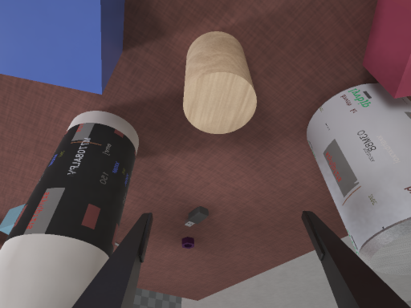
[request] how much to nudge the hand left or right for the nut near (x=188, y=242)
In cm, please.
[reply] left by 3
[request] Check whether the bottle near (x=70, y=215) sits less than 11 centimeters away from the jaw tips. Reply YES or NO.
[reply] YES
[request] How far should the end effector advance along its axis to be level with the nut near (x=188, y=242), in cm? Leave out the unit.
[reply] 14
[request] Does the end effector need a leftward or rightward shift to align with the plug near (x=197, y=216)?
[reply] left
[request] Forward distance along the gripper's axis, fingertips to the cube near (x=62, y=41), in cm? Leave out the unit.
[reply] 3
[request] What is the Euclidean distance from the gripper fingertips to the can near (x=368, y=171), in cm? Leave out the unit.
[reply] 8
